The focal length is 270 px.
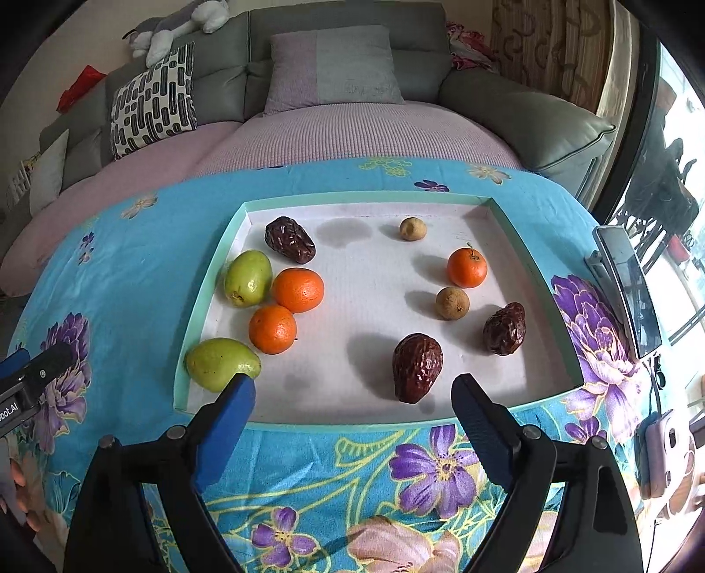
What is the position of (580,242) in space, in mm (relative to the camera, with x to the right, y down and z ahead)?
(325, -87, 273)

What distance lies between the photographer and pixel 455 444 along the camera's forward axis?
0.504 feet

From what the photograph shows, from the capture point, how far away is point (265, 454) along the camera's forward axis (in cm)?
15.3

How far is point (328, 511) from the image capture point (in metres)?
0.129

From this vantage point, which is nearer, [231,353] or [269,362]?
[231,353]

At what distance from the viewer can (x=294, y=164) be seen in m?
0.399

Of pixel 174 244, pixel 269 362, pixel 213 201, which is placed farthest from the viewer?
pixel 213 201

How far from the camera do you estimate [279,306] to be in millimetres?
189

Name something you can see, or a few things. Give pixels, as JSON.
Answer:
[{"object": "stand", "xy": [606, 277]}]

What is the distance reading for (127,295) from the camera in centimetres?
23.9

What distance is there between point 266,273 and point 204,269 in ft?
0.328

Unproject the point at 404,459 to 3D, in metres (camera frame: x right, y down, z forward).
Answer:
(0.034, 0.100, 0.151)

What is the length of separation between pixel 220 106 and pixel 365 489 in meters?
1.126

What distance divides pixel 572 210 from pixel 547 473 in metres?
0.463

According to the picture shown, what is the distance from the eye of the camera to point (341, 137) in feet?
1.491

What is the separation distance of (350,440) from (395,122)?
597mm

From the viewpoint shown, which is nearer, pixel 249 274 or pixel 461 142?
pixel 249 274

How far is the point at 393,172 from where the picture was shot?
35.9cm
